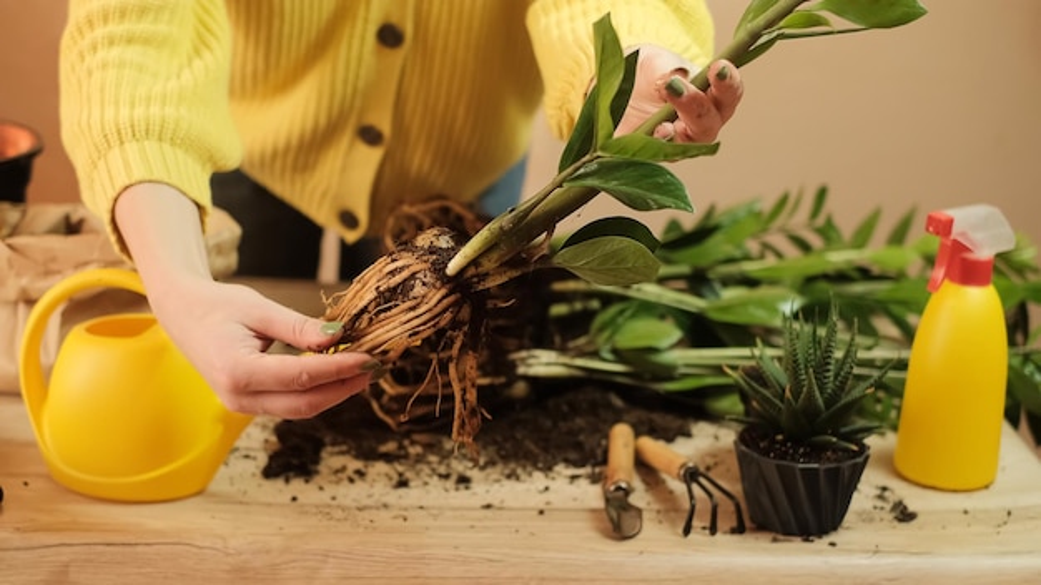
Find the true width of the yellow spray bottle. Answer in centimetres. ~7 centimeters.
Say how far the yellow spray bottle at pixel 957,358 is from the small garden trowel at pixel 621,482. Answer in centimetres. ~27 centimeters.
Quick one: is the red spray nozzle under 14 centimeters wide? Write 1 for yes and 0 for no. 1
Okay, and how long is the yellow spray bottle, in centimetres? ~22 centimeters.
how far apart the red spray nozzle at pixel 968,243 and the black plastic pot at pixel 797,491
Answer in centimetres. ~25 centimeters.
